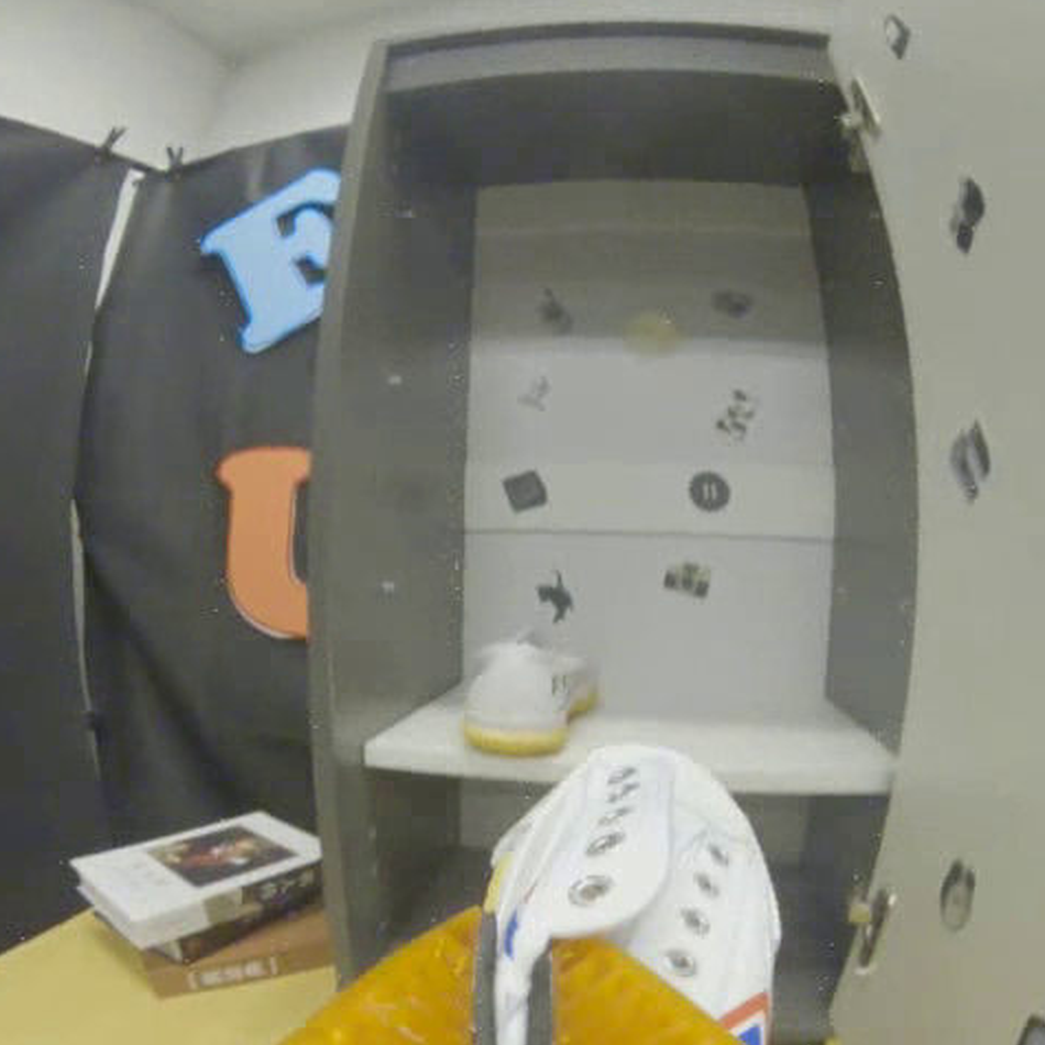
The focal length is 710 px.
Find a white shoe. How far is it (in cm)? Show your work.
Location: (535, 685)
Edge pixels: (470, 681), (572, 717)
Apparent span = √((572 - 470)² + (717 - 681)²) = 108 px
Real span ≈ 6.6 cm
Depth = focal length · real span / apparent span = 710 · 6.6 / 108 = 43.4 cm
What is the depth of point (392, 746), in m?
0.453
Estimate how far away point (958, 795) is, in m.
0.293
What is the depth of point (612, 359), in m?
0.630
